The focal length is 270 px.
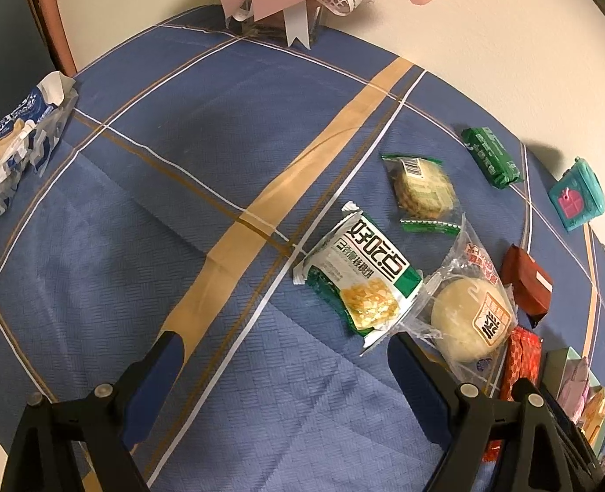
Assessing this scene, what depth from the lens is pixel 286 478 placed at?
0.401 ft

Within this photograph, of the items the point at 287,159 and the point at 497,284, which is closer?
the point at 497,284

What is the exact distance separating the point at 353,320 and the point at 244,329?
0.216ft

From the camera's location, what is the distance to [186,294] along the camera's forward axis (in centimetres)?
15.8

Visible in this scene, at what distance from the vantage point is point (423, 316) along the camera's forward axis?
6.07 inches

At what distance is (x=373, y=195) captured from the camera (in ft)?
0.687

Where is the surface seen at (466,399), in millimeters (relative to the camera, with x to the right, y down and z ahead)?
(52, 46, 61)

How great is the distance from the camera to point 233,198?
189 mm

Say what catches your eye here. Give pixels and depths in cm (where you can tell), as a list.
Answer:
- blue-white wrapper (17,130)
- clear-wrapped round bun (468,322)
- green-white cracker packet (362,274): 15.5 cm

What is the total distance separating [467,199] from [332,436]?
0.775 feet

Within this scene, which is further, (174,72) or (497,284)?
(174,72)

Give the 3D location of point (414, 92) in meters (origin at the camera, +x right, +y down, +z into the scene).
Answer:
(0.149, -0.201, 0.289)

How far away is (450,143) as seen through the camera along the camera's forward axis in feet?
0.838

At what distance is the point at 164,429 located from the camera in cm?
12.2

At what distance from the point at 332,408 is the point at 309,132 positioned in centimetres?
21.8

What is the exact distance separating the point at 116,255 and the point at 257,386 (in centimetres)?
13.3

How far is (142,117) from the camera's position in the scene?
0.214 m
